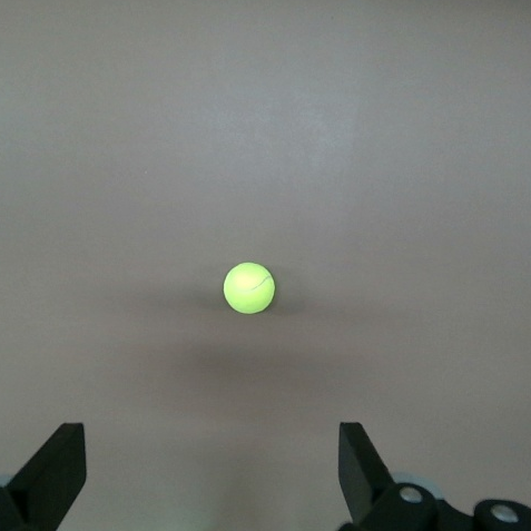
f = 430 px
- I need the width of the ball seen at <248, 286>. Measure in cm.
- Maybe 6.6 centimeters.
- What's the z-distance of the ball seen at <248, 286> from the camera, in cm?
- It's roughly 53.2 centimeters from the lens.
